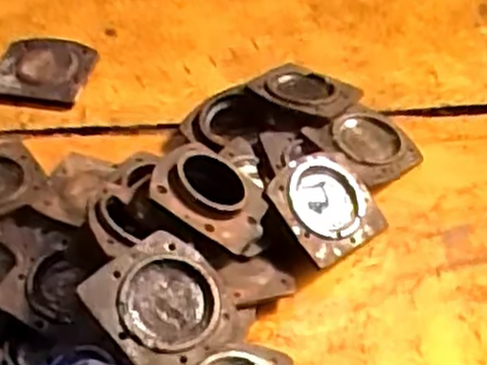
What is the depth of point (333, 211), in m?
1.006
